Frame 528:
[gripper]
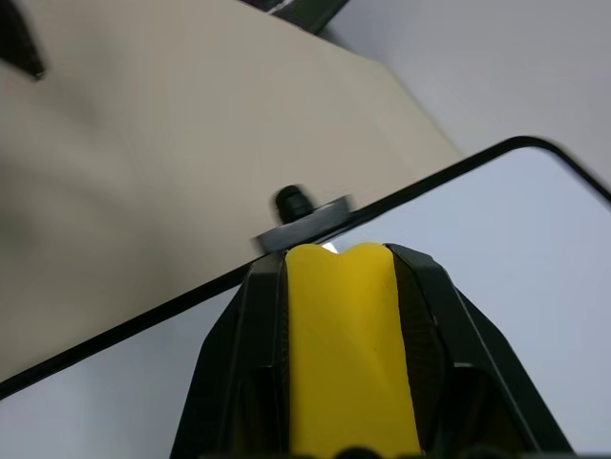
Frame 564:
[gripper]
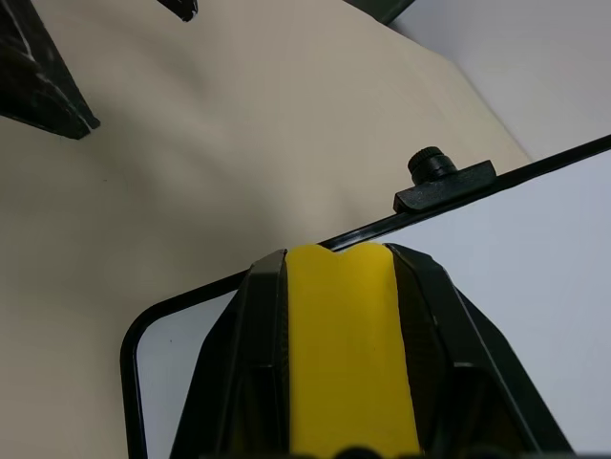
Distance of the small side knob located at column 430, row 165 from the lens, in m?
Roughly 0.13 m.
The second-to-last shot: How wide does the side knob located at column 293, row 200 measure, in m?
0.01 m or so.
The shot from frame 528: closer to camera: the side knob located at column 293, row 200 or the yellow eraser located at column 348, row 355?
The yellow eraser is closest.
